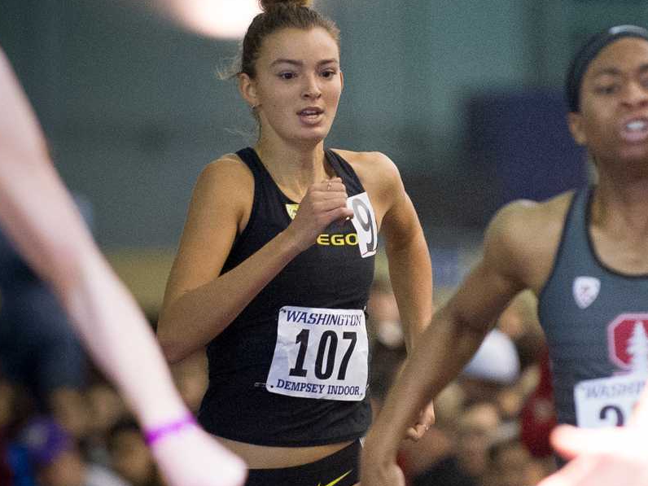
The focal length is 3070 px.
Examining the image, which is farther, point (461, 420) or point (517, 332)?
point (517, 332)

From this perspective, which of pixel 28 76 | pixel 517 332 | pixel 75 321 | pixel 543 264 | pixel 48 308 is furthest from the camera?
pixel 28 76

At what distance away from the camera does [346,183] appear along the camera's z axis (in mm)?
8602

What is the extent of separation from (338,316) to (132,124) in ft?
67.0

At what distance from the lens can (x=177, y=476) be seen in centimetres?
503

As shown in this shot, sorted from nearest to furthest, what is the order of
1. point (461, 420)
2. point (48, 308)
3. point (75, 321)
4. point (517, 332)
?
point (75, 321)
point (461, 420)
point (517, 332)
point (48, 308)

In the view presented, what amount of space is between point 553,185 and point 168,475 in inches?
791

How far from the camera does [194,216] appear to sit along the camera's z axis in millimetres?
8162

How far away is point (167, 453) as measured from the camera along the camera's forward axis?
16.6 feet

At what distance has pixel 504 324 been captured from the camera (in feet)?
56.6

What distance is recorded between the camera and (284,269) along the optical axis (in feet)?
27.0

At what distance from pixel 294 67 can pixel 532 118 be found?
1687 cm

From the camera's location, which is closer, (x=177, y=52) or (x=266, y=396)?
(x=266, y=396)

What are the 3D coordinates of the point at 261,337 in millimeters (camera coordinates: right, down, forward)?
(-167, 253, 8242)

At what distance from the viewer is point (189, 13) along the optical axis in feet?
92.9

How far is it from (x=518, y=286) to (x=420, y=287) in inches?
76.7

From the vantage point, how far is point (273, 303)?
8.23 meters

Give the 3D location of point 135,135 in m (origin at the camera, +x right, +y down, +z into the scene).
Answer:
(-1.76, -1.00, 28.63)

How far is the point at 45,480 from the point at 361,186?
6.26 meters

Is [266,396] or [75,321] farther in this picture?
[266,396]

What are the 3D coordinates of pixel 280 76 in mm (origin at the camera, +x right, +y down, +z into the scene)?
(-120, -461, 8483)

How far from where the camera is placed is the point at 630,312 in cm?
685

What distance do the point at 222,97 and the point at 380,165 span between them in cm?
1992
